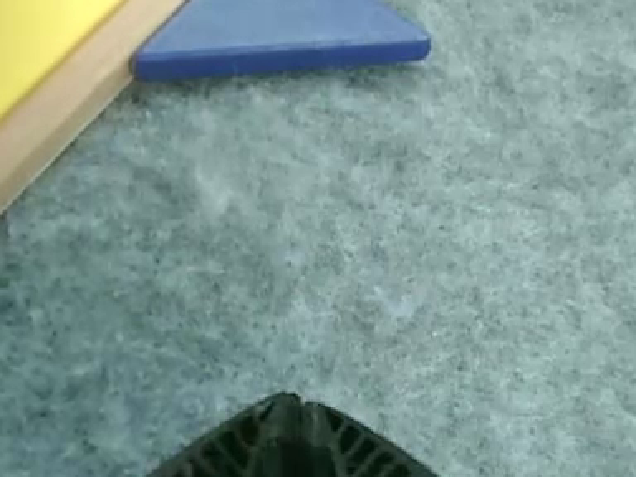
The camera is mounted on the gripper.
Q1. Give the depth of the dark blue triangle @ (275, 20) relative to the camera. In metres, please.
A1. About 0.172 m

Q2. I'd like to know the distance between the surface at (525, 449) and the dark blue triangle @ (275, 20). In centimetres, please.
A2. About 10.9 cm

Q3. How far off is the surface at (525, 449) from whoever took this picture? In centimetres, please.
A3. About 15.1 cm

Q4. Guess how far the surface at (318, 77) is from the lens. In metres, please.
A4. About 0.175 m

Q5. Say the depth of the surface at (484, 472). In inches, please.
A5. About 5.9 in

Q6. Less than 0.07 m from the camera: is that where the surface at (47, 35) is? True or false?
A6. False

